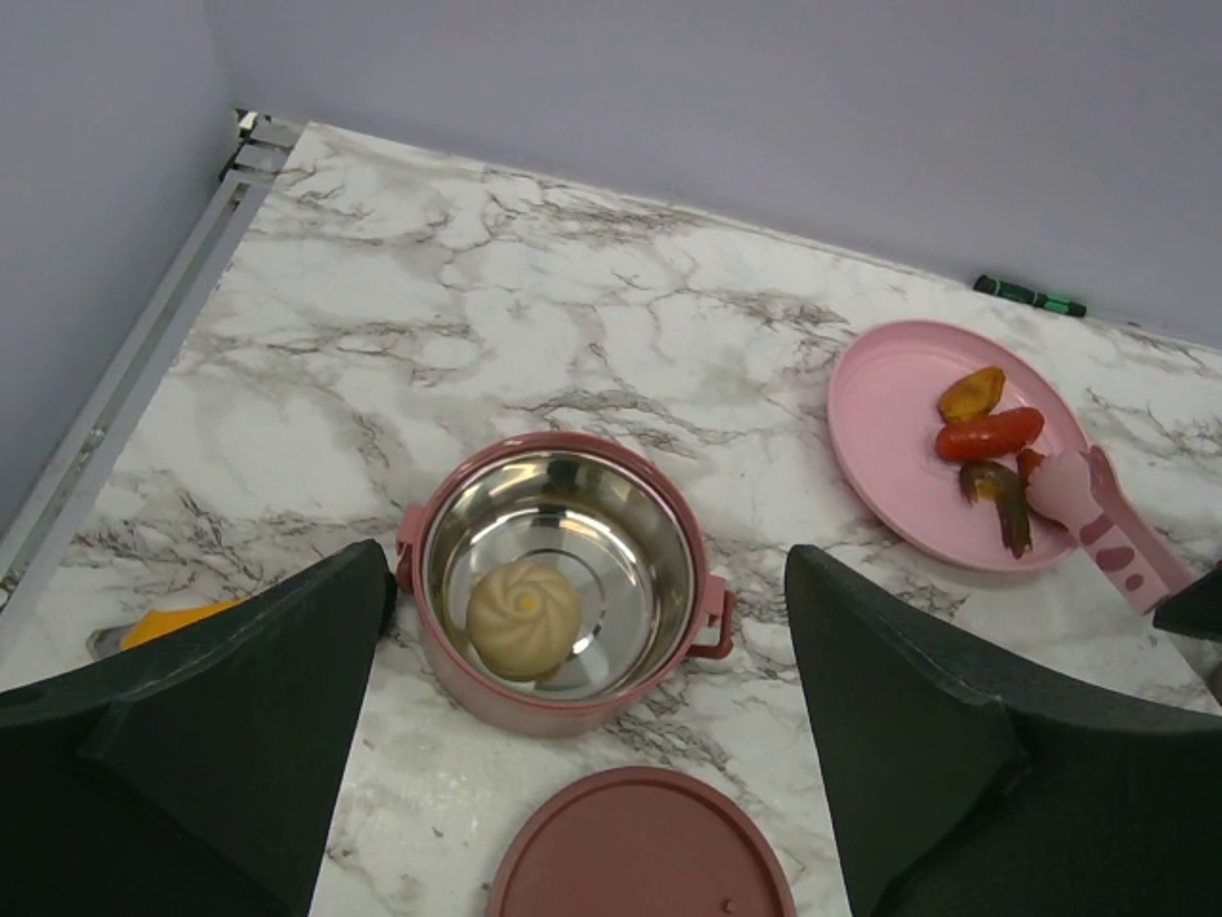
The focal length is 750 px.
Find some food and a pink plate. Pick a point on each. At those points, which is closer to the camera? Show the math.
Food: at (524, 610), depth ≈ 37.1 cm
Pink plate: at (892, 373), depth ≈ 55.1 cm
Comparison: 37.1 < 55.1
Closer: food
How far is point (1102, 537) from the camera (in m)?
0.441
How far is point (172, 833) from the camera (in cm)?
7.9
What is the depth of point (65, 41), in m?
0.394
